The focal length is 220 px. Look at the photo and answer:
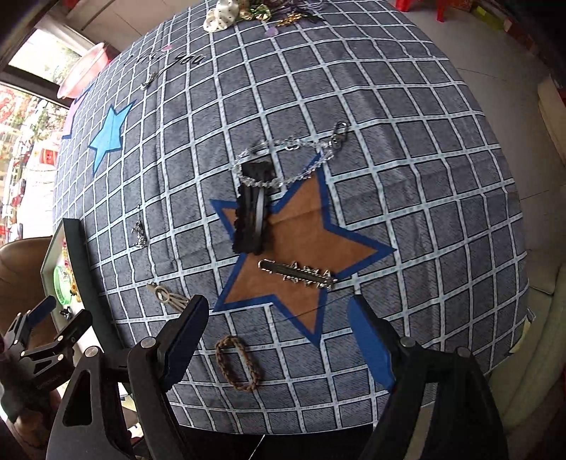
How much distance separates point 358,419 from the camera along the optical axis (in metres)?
0.16

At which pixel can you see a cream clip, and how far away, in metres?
(168, 295), 0.203 metres

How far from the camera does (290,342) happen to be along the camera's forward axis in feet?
0.59

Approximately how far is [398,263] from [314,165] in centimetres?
10.8

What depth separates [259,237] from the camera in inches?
7.15

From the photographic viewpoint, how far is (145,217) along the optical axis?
0.21m

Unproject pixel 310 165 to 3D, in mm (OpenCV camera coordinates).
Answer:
(28, -65, 177)

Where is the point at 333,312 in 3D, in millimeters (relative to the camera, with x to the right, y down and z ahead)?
(47, 60, 173)

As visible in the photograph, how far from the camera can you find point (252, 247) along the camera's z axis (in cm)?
18.2

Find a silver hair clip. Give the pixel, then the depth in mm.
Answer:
[297, 274], 175 mm

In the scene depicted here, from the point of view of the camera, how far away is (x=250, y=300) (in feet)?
0.62

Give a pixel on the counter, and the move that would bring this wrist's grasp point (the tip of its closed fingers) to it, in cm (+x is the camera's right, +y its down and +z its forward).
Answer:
(424,176), offset (13.0, -9.4, 2.6)

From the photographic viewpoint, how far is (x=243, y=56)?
0.626 ft

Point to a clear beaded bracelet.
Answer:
(283, 163)

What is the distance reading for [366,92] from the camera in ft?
0.54

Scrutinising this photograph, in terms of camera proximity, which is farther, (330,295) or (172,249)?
(172,249)

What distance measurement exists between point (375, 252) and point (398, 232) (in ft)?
0.09

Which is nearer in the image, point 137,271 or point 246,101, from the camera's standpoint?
point 246,101

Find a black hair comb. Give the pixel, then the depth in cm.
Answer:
[253,212], 18.4 cm

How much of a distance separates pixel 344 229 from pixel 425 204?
3.12 inches

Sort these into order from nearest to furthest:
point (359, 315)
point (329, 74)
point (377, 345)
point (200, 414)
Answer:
1. point (377, 345)
2. point (359, 315)
3. point (329, 74)
4. point (200, 414)

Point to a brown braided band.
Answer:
[237,362]

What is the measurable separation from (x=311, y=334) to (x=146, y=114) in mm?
332
